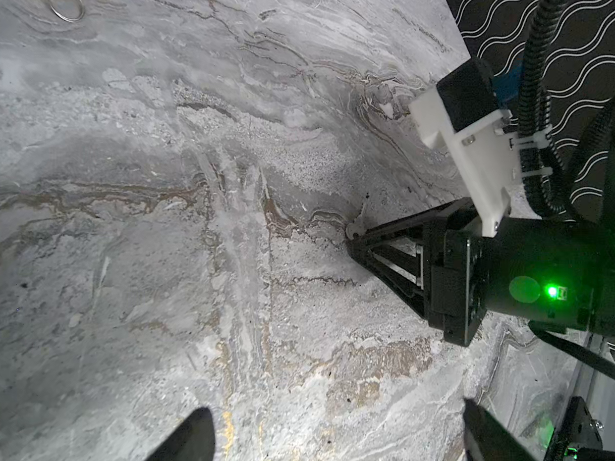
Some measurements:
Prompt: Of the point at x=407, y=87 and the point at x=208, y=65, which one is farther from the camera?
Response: The point at x=407, y=87.

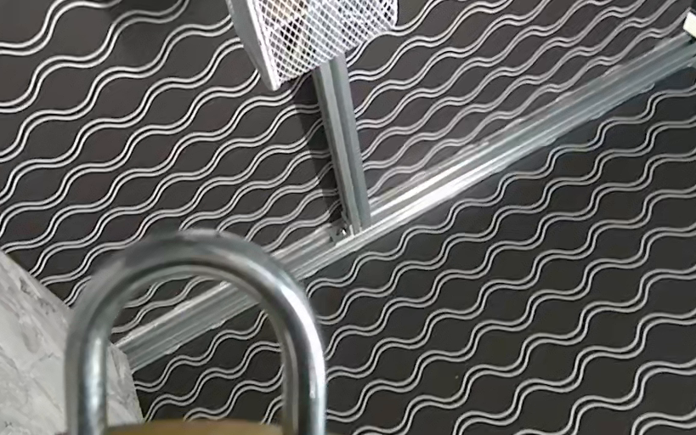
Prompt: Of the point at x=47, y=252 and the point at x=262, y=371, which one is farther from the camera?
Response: The point at x=262, y=371.

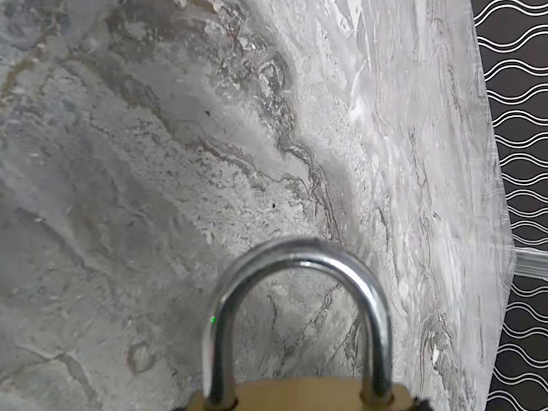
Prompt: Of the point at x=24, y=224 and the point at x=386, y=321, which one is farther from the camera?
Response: The point at x=24, y=224.

